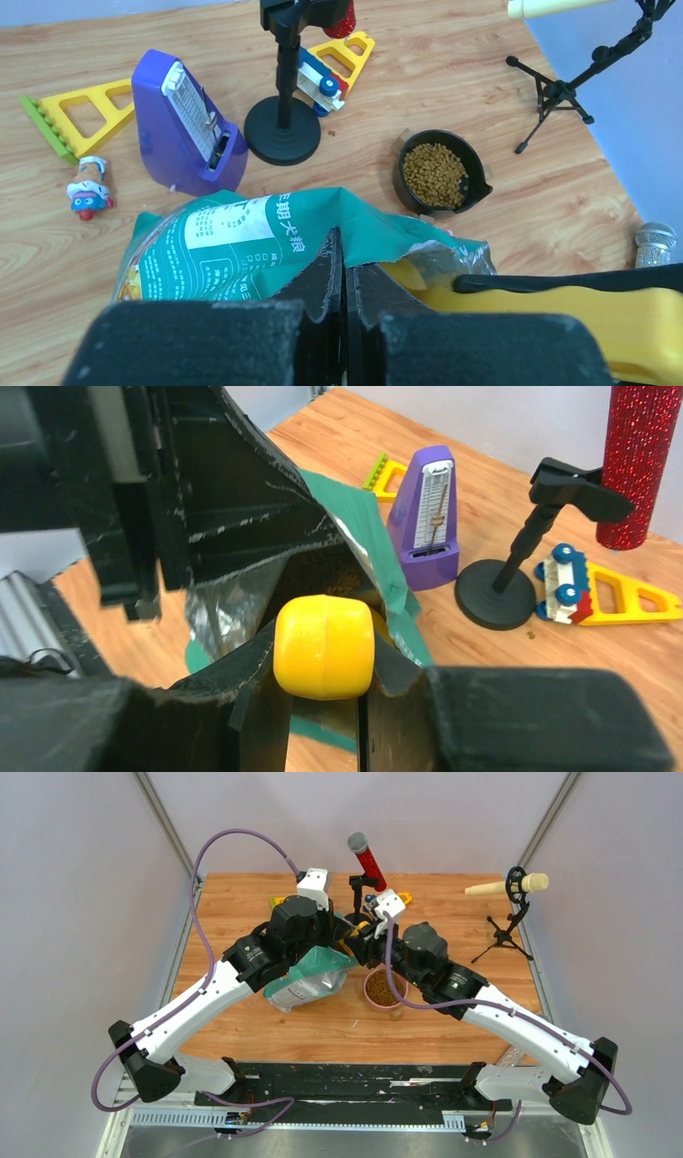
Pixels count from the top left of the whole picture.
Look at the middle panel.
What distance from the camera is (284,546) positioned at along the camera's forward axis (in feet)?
0.502

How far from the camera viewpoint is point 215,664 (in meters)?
0.089

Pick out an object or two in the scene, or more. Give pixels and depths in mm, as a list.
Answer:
- yellow scoop (323, 648): 78 mm

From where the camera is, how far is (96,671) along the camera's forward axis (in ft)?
1.622

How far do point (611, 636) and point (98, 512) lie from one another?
1.847 feet

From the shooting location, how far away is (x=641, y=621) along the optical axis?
1.460 feet

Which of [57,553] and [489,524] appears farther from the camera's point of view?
[57,553]

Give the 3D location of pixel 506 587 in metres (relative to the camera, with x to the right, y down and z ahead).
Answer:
(0.236, 0.016, 0.480)

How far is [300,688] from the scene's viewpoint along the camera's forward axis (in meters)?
0.079

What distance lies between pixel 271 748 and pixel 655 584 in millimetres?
606

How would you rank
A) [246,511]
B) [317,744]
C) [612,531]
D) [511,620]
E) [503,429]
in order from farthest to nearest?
1. [503,429]
2. [511,620]
3. [317,744]
4. [612,531]
5. [246,511]

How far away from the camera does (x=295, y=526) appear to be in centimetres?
14.9

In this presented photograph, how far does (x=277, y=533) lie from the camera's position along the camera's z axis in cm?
14.8

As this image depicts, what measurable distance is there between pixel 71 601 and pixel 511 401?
2.573 ft

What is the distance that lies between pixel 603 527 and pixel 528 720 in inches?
14.75

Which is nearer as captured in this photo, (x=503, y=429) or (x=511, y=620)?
(x=511, y=620)

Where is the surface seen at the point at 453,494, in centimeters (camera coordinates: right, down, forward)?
(13.6, -9.8, 40.6)

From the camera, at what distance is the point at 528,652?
450 millimetres
